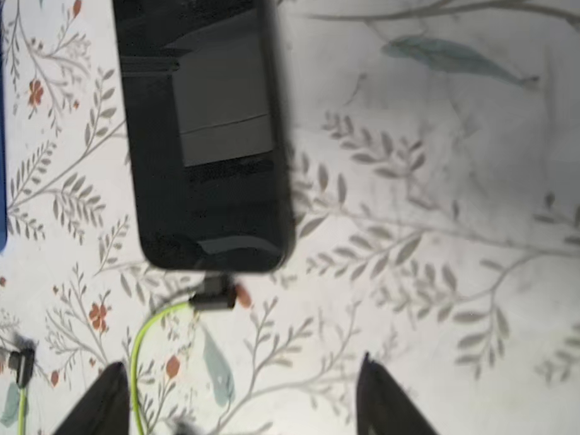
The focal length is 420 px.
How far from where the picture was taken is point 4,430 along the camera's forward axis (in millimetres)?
259

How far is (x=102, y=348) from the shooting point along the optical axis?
0.214m

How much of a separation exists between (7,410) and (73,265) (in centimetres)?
10.8

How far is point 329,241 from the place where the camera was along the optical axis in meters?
0.158

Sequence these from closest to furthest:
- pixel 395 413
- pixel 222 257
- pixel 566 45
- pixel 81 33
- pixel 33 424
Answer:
pixel 395 413 < pixel 566 45 < pixel 222 257 < pixel 81 33 < pixel 33 424

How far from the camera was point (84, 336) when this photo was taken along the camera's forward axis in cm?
21.8

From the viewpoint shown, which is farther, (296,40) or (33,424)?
(33,424)

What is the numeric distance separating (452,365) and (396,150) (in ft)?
0.215

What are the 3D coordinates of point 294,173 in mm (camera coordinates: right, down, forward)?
(1, -16, 159)

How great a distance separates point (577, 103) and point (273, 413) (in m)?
0.144

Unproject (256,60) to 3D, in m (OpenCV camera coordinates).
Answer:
(-0.013, -0.054, 0.148)

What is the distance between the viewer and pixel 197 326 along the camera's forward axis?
7.42 inches

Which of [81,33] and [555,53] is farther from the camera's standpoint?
[81,33]

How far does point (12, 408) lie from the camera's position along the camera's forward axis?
9.94 inches

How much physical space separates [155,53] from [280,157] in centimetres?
7.0

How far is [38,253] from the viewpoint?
0.226m

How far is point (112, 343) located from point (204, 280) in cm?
6.9

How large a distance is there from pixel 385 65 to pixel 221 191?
74 mm

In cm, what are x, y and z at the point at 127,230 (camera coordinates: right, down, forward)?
(-7.8, 0.5, 19.7)

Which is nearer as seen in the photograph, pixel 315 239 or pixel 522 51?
pixel 522 51

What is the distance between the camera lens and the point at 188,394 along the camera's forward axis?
0.196m

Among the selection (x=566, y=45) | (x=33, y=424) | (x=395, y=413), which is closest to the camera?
(x=395, y=413)

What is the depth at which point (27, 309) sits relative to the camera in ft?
0.773
